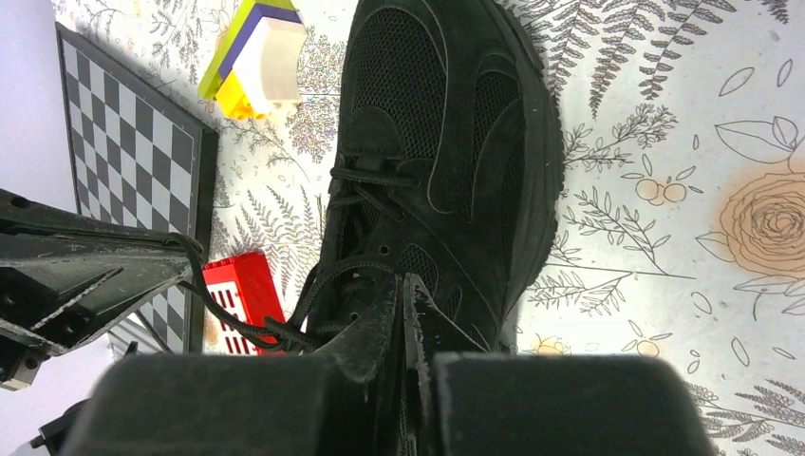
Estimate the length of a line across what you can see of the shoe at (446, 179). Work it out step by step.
True size: about 10.3 cm
Endpoints: (336, 156), (554, 203)
Apparent size = sqrt((554 - 336)^2 + (203 - 156)^2) = 223 px
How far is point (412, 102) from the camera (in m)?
0.163
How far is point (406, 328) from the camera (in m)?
0.095
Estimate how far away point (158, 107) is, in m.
0.379
